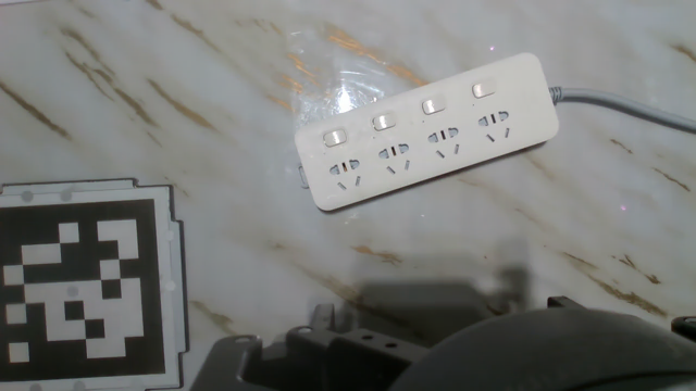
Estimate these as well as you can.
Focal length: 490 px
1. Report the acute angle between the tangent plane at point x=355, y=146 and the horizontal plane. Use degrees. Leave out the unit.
1
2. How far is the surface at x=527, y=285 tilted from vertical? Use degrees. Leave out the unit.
90
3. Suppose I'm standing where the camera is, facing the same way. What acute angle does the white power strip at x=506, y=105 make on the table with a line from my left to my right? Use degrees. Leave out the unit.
18
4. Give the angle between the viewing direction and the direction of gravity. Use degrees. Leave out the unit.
1
